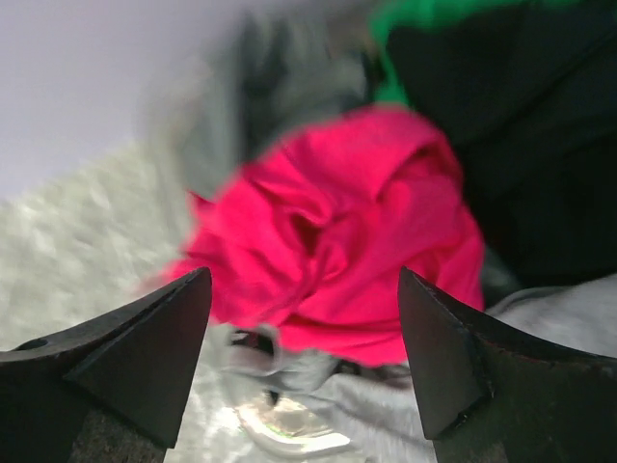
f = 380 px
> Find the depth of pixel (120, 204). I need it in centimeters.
The depth is 42.4 cm.
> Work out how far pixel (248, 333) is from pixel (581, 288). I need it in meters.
Roughly 0.211 m in a straight line.
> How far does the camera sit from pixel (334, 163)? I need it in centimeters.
21.4 cm from the camera.
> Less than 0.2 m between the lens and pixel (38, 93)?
No
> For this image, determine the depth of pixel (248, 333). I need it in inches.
Estimated at 10.8 in.
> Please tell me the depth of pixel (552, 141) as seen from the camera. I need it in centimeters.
17.4 cm.
